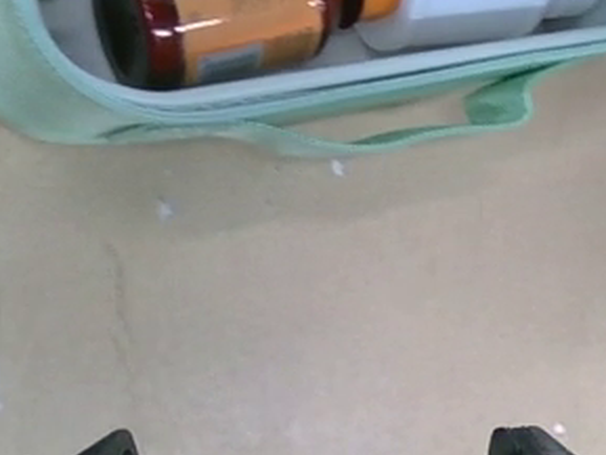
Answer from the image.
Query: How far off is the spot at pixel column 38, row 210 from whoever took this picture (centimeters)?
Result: 30.3 cm from the camera.
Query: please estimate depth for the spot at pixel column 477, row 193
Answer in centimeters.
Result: Roughly 38.6 cm.
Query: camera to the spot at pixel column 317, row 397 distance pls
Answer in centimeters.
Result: 34.9 cm.
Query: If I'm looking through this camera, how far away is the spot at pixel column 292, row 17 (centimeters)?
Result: I'd say 28.9 cm.
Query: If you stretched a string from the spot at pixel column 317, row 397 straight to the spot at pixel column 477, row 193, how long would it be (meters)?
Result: My estimate is 0.112 m.
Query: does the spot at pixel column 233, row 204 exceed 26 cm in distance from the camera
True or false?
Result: True
